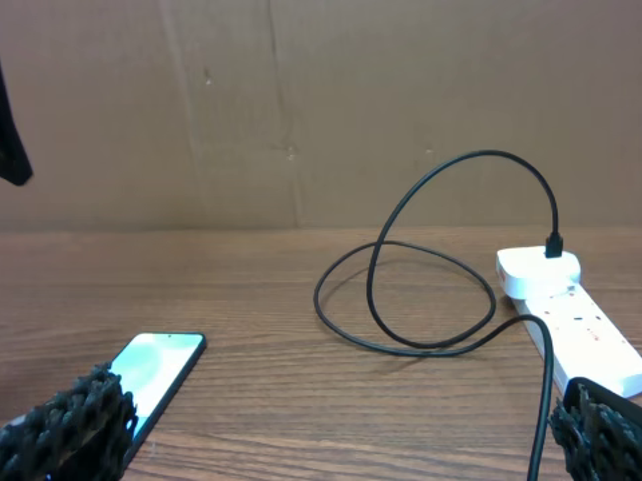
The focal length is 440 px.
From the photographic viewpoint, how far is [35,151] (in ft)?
2.334

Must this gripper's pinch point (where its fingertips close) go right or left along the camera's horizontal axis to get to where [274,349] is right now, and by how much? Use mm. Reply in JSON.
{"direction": "left", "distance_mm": 49}

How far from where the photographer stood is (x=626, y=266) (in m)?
0.462

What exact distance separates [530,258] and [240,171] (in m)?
0.420

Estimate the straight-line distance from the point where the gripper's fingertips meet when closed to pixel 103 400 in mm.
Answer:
49

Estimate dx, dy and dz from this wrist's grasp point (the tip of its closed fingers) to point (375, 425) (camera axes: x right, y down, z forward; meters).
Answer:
(0.033, 0.101, 0.219)

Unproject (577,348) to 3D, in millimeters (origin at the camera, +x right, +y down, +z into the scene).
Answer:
(198, 83, 321)

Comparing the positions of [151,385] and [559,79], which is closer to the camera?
[151,385]

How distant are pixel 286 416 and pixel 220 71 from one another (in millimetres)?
454

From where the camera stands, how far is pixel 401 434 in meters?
0.302

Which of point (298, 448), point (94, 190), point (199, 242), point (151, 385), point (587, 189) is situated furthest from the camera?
point (94, 190)

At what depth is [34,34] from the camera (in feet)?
2.048

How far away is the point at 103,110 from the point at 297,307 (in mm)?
433

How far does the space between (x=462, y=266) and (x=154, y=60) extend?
0.487m

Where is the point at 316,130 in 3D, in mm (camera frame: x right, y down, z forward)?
(-6, -151, 594)

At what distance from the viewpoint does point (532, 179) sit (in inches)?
22.05

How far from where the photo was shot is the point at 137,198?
707 mm

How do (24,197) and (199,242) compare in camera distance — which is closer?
(199,242)

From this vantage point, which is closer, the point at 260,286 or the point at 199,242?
the point at 260,286

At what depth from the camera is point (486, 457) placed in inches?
10.92

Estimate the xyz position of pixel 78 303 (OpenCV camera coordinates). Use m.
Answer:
(-0.283, 0.074, 0.527)

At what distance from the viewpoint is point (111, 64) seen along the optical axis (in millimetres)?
618

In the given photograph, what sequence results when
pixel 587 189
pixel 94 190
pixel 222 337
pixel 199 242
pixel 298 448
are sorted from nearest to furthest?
pixel 298 448 < pixel 222 337 < pixel 587 189 < pixel 199 242 < pixel 94 190

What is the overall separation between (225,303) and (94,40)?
41.5 cm

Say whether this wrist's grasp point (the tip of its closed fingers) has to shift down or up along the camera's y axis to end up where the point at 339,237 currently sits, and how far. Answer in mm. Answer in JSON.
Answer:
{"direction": "up", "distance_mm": 39}

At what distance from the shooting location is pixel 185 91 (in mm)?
611

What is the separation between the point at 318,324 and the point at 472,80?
0.351 m
